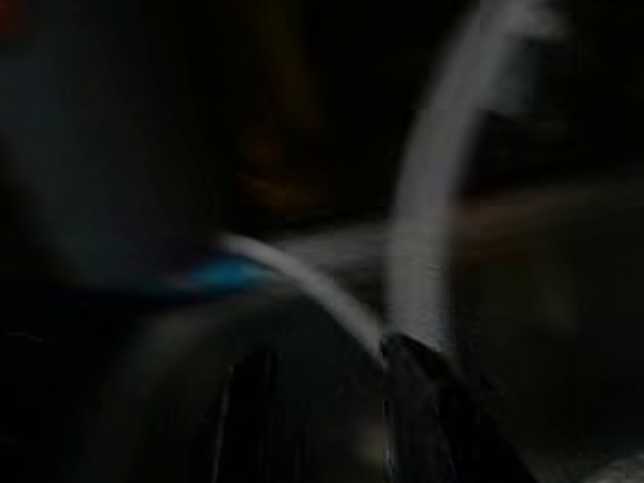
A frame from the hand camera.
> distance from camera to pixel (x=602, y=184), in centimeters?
35.0 cm
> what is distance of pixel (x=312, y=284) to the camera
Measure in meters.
0.332 m
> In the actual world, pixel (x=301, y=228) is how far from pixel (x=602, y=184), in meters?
0.171 m
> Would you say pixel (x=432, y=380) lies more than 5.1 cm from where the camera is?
yes
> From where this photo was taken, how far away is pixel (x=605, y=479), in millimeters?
348 mm
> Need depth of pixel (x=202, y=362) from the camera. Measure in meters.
0.328 m
